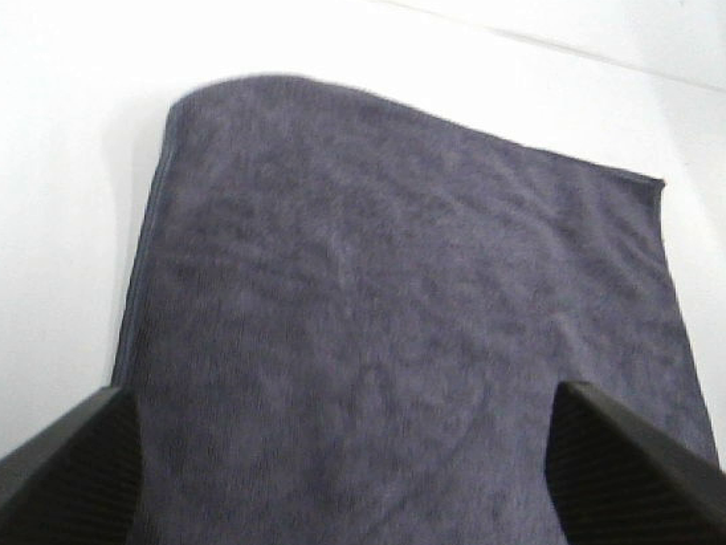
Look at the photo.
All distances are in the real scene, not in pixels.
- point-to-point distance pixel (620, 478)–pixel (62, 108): 11.0 inches
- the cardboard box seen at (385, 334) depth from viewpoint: cardboard box not found
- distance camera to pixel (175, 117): 12.0 inches
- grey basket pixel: not in view
